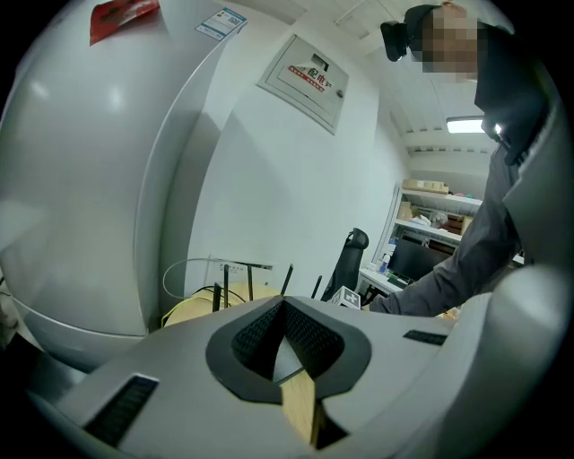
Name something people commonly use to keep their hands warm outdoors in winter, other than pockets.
A pair of gloves

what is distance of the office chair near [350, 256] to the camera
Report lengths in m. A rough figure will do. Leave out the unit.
1.13

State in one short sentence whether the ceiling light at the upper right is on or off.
The ceiling light is on.

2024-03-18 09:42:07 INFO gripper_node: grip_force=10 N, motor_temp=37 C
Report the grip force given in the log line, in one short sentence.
The grip force is 10 N.

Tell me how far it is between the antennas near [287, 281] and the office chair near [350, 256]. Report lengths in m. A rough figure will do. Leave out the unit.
0.93

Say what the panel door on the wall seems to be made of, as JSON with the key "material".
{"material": "metal"}

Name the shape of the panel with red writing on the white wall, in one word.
Rectangular

